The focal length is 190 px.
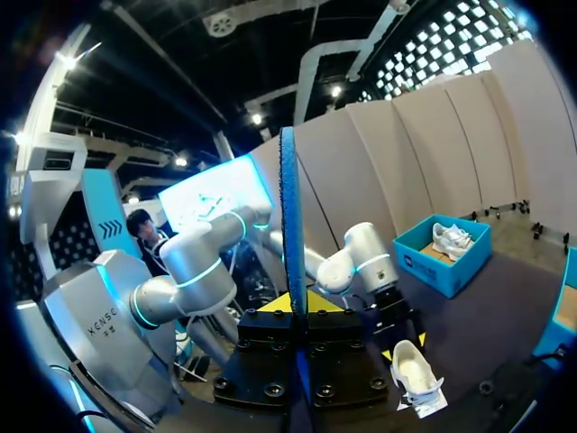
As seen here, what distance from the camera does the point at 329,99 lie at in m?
5.078

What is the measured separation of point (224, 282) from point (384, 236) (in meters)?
1.973

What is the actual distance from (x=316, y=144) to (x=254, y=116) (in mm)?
4244

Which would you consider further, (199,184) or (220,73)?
(220,73)

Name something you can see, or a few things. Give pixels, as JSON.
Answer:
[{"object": "insole", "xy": [290, 234]}, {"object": "shoe", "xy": [415, 372]}]

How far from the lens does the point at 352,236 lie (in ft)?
1.651

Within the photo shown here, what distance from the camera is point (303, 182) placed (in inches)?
77.97

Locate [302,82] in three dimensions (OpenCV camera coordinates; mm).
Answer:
(24, -3840, 4212)

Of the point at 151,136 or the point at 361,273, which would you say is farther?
the point at 151,136

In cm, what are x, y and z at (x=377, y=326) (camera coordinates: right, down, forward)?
(19.7, 27.0, 41.2)

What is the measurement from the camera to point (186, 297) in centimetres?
31.9

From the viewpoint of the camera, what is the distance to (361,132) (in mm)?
1725

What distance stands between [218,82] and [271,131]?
2531 mm

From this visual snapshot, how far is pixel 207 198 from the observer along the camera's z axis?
166.9 centimetres

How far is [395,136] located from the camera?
6.169ft

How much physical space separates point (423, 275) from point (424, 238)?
0.279 meters

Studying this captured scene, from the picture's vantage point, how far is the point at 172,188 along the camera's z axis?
4.895 feet

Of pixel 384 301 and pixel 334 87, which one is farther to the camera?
pixel 334 87
